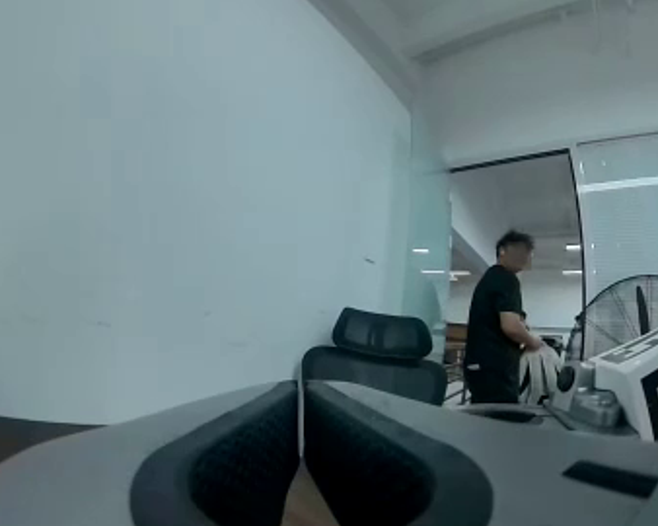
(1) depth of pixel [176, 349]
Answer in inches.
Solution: Roughly 28.6 inches
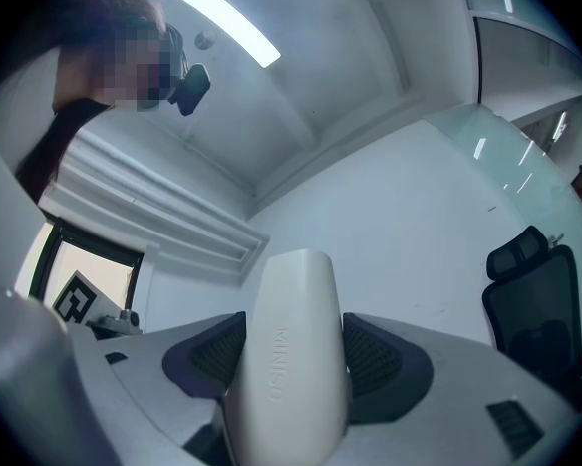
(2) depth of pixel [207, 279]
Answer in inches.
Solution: Roughly 58.7 inches
